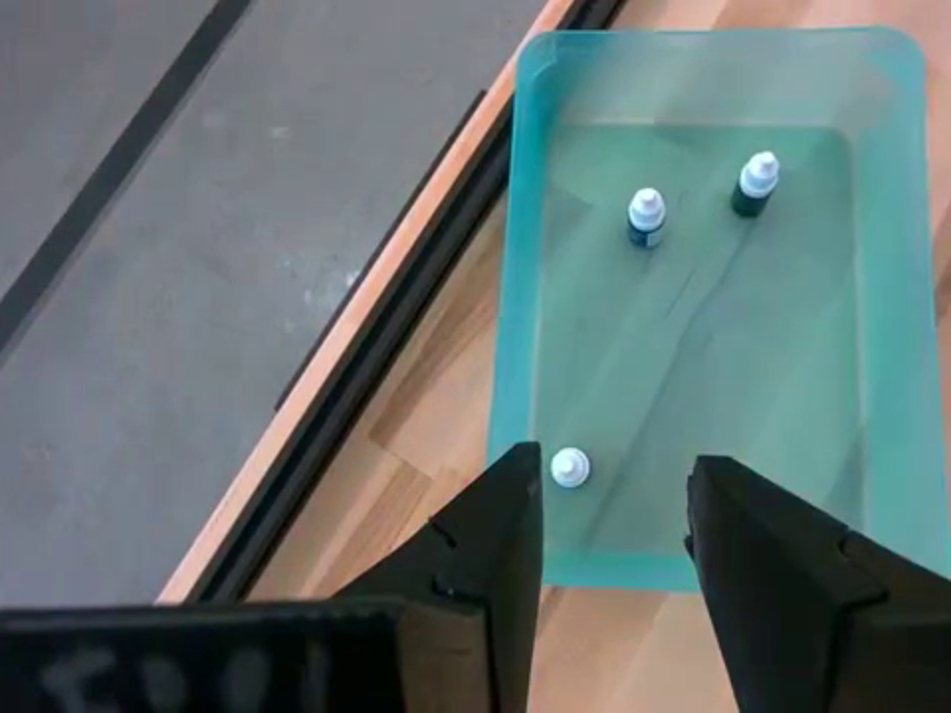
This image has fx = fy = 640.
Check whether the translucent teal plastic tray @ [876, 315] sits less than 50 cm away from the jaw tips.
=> yes
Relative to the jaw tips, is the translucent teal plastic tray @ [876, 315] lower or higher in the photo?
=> higher
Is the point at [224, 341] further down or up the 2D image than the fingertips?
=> up
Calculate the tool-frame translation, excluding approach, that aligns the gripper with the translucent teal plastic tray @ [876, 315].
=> right 14.9 cm, then down 3.4 cm
